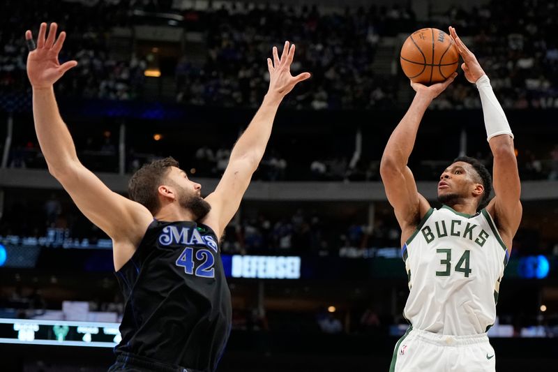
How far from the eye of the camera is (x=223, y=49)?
34.6 metres

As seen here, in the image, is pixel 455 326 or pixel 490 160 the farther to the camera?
pixel 490 160

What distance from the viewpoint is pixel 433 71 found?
6238mm

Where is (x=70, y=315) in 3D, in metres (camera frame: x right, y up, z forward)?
(-5.89, -3.66, 22.70)

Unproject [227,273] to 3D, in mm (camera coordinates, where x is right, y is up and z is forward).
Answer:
(-1728, -2940, 27156)

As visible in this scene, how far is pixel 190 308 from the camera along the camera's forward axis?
412 centimetres

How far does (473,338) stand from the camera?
548 cm

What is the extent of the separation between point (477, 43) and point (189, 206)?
31607 mm

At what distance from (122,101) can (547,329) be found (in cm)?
1785

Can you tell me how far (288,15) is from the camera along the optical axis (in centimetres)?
3700

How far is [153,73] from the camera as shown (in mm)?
38406

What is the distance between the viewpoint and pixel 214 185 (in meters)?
30.0

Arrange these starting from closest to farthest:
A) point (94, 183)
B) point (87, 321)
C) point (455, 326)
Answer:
point (94, 183) < point (455, 326) < point (87, 321)

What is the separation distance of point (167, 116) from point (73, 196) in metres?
28.6

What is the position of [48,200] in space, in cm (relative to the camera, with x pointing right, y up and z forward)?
(-952, -60, 3325)

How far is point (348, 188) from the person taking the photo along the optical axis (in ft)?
102

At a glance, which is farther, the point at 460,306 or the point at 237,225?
the point at 237,225

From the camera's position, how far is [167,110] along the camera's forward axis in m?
32.0

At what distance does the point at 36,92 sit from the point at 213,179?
86.9 feet

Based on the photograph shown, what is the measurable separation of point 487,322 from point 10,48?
29854 mm

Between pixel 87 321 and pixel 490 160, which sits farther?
pixel 490 160

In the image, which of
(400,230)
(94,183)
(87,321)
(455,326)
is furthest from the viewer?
(400,230)

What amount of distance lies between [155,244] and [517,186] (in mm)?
2795
